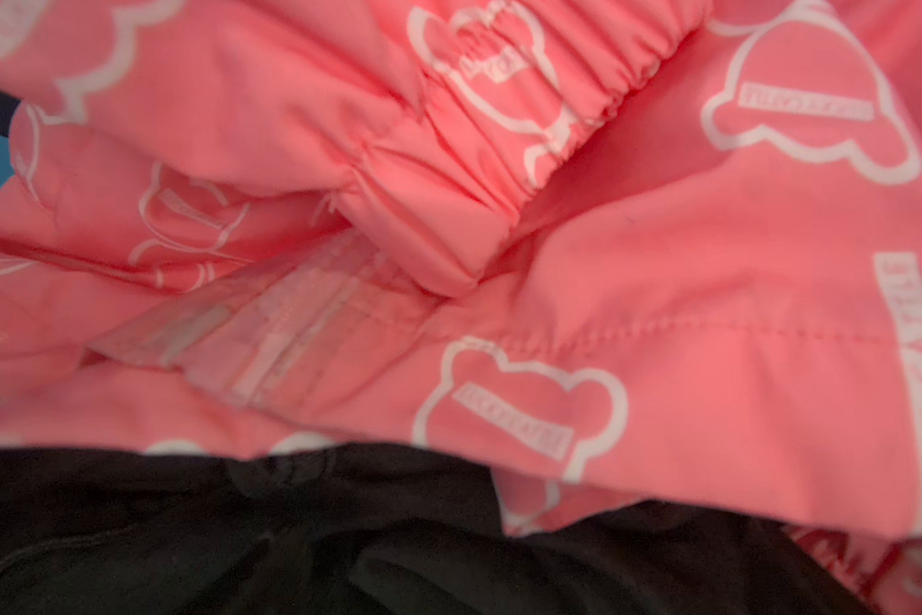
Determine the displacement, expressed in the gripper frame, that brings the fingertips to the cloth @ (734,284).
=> right by 3.5 centimeters / up by 5.6 centimeters / forward by 0.2 centimeters
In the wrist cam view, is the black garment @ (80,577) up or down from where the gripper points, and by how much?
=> down by 3.6 centimeters
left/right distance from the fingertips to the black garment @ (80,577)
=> left by 12.3 centimeters
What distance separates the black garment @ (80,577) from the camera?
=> 12.4 centimeters
